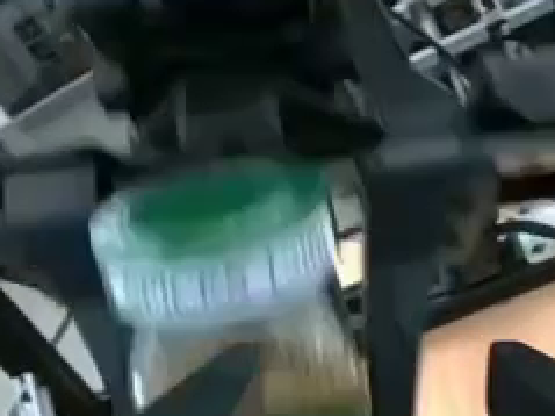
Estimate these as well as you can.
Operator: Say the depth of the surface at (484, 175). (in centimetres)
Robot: It's 16.4 centimetres away.
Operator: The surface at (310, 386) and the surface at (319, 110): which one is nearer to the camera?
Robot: Going with the surface at (310, 386).
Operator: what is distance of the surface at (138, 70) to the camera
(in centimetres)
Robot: 16.9 centimetres.
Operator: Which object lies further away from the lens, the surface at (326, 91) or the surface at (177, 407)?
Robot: The more distant is the surface at (326, 91).
